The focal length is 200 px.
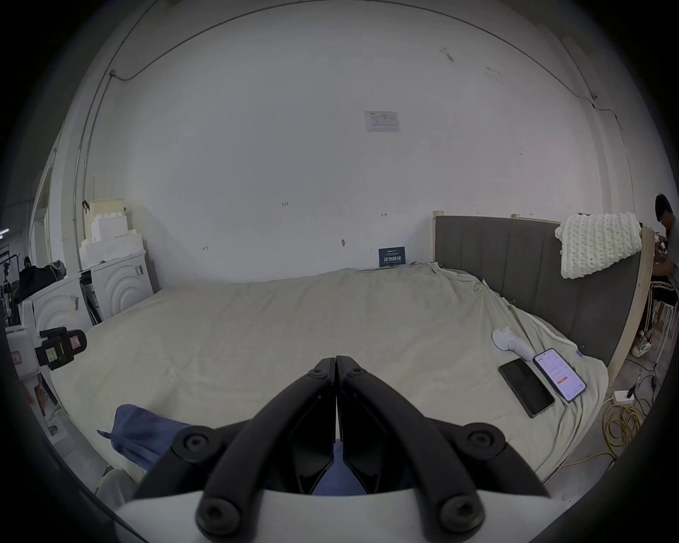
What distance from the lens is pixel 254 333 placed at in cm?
59.4

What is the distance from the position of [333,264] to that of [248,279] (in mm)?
594

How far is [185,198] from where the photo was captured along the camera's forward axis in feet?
3.706

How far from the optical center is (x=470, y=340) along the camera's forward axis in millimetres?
432

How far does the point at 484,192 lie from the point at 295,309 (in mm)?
1513

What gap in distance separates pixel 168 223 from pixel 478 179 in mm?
2375

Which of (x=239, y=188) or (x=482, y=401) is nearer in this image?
(x=482, y=401)

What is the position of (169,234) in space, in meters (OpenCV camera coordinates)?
(-1.331, -0.291, 1.191)

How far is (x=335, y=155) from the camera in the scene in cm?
111.4

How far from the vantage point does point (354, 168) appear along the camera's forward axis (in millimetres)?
1140

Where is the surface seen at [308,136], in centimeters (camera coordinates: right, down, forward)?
(-19.5, -85.5, 107.5)

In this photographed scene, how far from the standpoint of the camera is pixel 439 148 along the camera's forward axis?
1098mm

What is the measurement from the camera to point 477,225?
715 millimetres

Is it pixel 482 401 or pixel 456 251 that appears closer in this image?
pixel 482 401

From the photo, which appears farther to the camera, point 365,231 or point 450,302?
point 365,231

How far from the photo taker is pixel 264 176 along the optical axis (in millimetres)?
1131

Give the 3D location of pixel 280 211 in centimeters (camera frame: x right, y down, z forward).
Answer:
(-37.4, -38.2, 119.2)

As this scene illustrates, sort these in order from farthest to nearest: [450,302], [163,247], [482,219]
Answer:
[163,247]
[482,219]
[450,302]

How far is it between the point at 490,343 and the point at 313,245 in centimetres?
107.2

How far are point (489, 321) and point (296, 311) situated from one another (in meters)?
0.657

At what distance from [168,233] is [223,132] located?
870 millimetres

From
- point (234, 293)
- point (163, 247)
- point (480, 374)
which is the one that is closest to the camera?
point (480, 374)

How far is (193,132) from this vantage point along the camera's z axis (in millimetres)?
994
